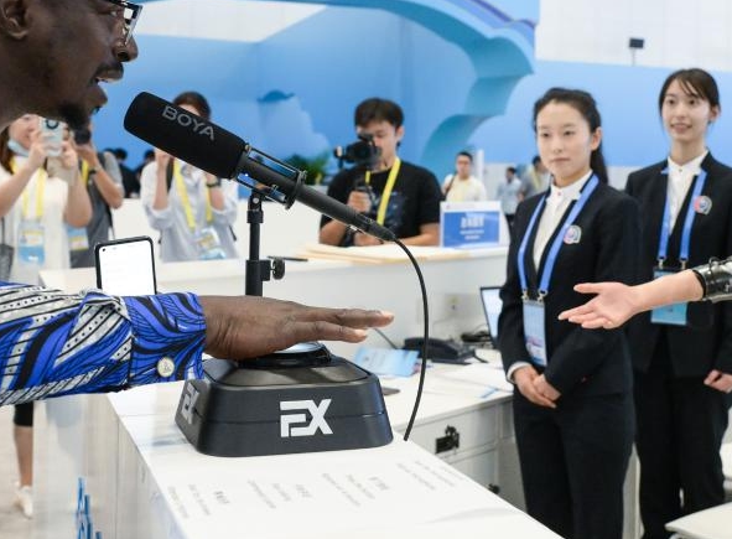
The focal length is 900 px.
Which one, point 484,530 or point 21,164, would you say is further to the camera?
point 21,164

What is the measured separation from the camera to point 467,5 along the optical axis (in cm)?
733

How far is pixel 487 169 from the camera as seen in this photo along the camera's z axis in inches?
434

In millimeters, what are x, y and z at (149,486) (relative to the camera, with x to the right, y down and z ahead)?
(-217, 216, 926)

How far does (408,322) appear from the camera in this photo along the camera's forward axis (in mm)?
3293

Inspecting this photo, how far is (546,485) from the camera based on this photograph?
2453mm

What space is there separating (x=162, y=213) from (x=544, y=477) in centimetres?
222

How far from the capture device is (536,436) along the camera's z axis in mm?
2444

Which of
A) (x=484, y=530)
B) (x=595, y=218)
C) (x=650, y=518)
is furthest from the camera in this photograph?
(x=650, y=518)

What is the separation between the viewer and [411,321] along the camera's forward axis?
3309 millimetres

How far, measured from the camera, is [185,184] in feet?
12.8

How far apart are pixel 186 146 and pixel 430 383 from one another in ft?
6.21

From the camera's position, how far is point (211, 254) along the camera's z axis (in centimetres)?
377

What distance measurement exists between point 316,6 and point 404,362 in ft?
27.5

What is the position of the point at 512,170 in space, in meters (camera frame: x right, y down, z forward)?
(1.78, -1.21, 10.90)

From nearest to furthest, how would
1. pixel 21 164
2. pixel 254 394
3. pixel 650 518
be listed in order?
pixel 254 394 < pixel 650 518 < pixel 21 164

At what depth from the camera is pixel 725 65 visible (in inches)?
511

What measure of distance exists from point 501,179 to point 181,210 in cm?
764

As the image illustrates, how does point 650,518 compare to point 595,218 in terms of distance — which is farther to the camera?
point 650,518

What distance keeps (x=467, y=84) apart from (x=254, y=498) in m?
8.15

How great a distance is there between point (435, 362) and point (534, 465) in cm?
76

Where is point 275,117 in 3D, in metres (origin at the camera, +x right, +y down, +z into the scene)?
(-1.03, -1.74, 10.22)

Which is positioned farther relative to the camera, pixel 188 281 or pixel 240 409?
pixel 188 281
